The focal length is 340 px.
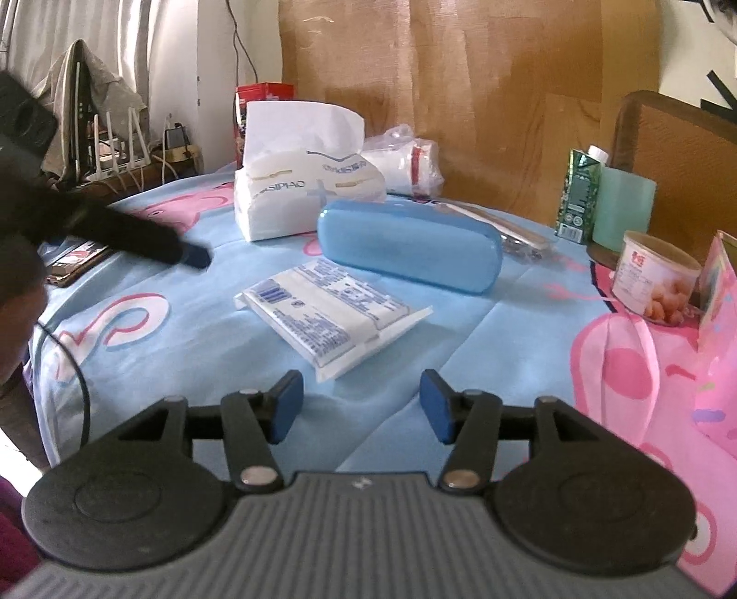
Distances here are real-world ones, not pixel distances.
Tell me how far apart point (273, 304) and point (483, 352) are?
0.410ft

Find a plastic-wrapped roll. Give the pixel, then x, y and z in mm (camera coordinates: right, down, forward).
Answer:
(410, 165), at (73, -185, 457)

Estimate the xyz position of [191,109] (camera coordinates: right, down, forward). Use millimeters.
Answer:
(-421, -469, 693)

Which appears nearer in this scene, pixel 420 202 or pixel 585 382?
pixel 585 382

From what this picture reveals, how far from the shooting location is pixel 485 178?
0.51 m

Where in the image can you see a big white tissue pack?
(304, 198)

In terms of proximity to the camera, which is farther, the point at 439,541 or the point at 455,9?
the point at 455,9

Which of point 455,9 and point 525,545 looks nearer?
point 525,545

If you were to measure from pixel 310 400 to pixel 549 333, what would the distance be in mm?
153

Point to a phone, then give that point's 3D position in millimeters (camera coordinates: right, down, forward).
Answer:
[78,263], at (-317, -37, 289)

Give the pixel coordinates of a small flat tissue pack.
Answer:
(331, 317)

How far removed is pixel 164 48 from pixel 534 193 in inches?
40.43

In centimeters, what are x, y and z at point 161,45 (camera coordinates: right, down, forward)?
(-58.8, -74.7, 68.4)

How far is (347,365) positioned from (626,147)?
47.1cm

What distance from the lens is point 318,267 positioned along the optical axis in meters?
0.24

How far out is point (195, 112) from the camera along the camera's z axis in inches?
27.06

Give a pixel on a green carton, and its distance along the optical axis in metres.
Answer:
(578, 198), 0.361 metres

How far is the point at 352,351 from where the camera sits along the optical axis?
0.17 metres

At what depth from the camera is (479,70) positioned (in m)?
0.43

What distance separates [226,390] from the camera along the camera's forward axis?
15.9 cm

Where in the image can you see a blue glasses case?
[410, 244]

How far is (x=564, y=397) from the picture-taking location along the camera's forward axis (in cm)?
14.7

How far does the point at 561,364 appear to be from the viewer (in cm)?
16.9
